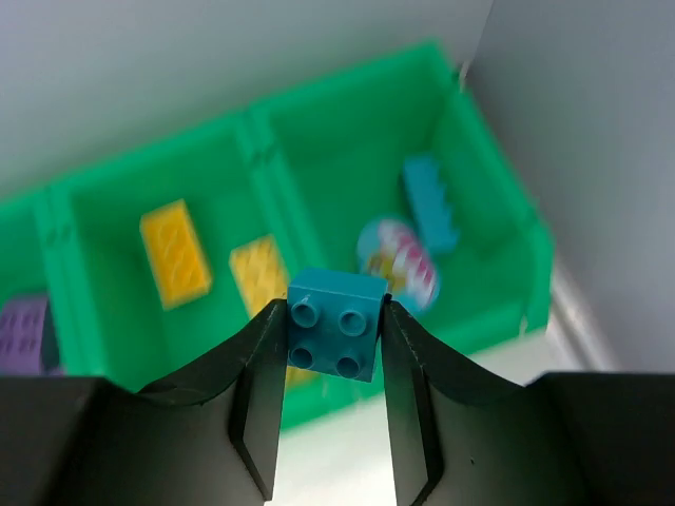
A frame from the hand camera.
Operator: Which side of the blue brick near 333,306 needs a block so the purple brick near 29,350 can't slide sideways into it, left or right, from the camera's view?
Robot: left
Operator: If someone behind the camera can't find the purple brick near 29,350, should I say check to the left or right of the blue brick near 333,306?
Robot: left
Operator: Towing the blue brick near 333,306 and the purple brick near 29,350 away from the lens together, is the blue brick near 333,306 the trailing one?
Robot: yes
